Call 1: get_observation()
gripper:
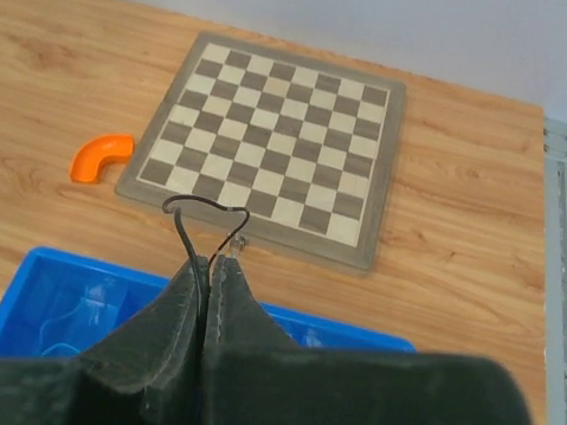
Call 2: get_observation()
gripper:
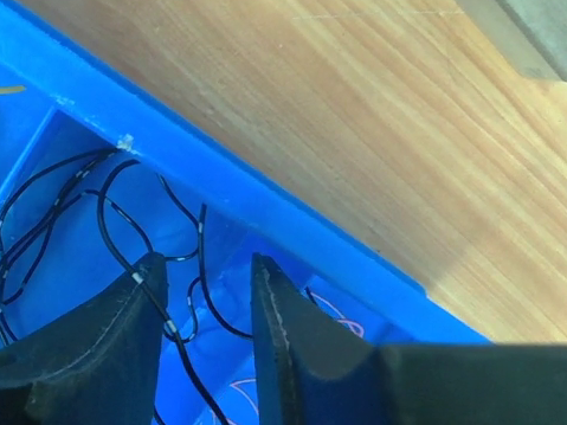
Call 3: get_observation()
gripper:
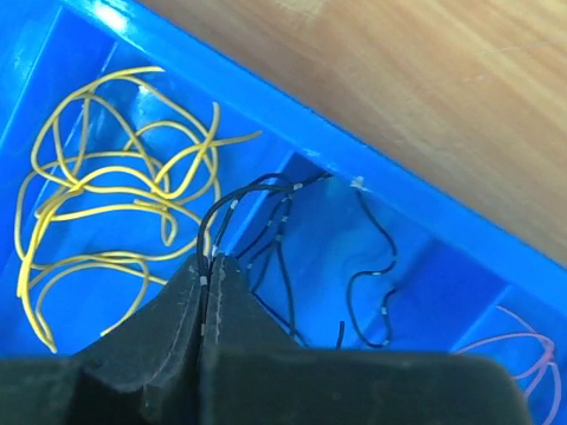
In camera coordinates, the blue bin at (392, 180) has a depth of 135 mm.
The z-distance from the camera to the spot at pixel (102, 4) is 123 mm.
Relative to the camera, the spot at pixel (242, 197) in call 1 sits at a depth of 563 mm.
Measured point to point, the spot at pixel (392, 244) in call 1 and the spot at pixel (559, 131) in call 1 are 335 mm apart.
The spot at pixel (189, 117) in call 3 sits 208 mm from the camera.
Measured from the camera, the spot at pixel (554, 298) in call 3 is 145 mm away.
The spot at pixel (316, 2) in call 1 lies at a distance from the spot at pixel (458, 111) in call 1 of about 241 mm.
